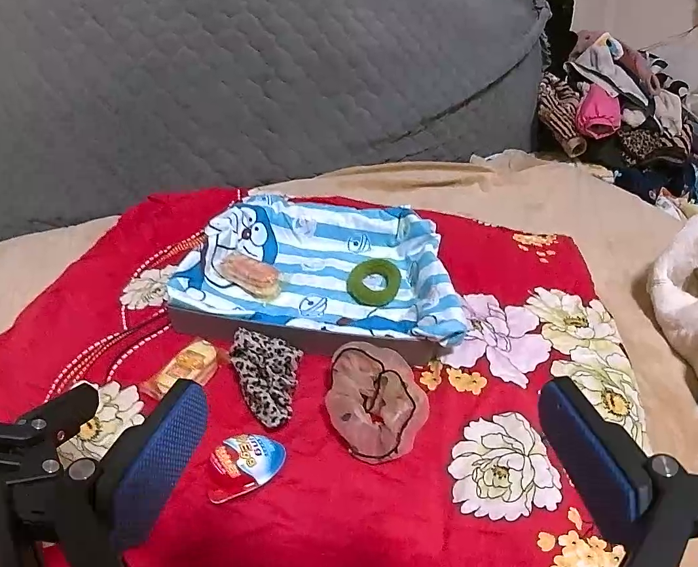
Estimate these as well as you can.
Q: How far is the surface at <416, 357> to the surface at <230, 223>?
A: ~328 mm
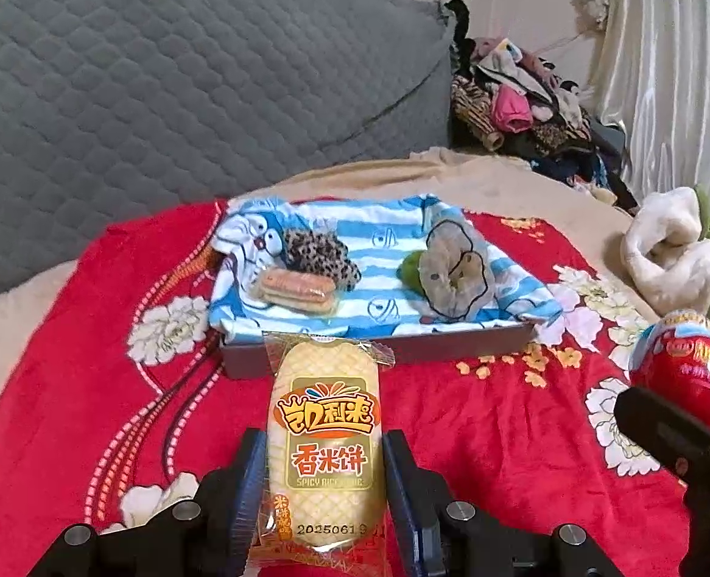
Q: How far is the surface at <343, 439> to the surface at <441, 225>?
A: ~323 mm
